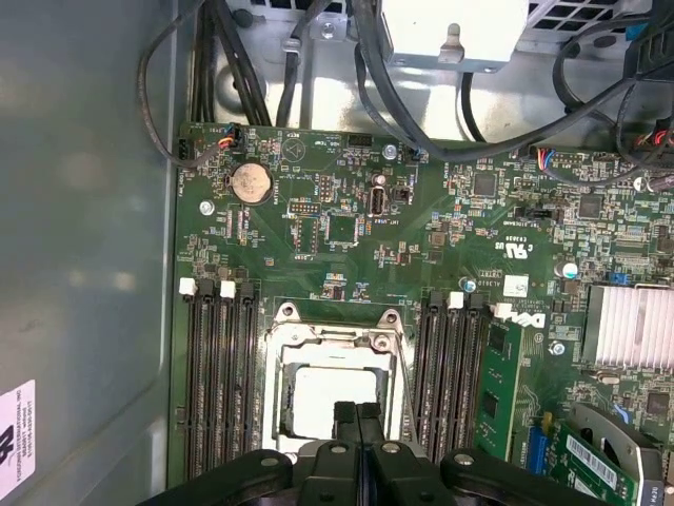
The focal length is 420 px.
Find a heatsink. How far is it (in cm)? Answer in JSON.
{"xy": [630, 320], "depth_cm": 21.8}
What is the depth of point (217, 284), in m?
0.22
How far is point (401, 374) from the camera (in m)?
0.23
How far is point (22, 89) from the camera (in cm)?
11.3
